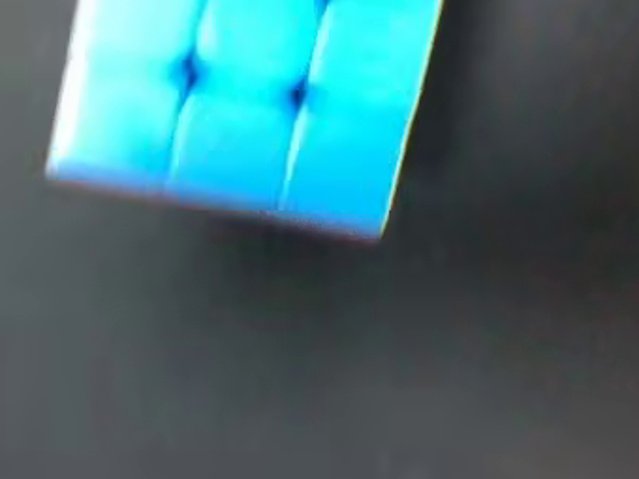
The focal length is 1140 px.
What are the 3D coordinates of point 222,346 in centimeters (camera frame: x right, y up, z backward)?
(-1.9, -2.2, -23.1)

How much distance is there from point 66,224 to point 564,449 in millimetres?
109

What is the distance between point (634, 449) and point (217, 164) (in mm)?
103

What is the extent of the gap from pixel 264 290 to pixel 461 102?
0.177 feet

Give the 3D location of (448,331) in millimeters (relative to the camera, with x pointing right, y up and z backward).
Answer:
(25, -18, -233)

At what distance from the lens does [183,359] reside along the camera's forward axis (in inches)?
9.10

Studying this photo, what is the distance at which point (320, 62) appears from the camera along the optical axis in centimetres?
19.9

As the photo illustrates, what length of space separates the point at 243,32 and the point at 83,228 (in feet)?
0.184

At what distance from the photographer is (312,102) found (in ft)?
0.657

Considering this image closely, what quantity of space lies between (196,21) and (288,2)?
1.6cm

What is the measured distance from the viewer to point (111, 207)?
22.6cm

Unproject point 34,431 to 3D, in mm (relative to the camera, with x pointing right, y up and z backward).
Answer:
(-58, -39, -232)

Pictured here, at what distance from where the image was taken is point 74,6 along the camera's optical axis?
0.219m

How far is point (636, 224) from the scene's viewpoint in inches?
9.17

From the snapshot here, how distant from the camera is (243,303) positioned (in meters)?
0.230

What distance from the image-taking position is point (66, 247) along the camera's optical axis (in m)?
0.226

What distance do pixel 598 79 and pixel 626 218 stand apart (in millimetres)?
28

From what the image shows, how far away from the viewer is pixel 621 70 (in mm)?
226
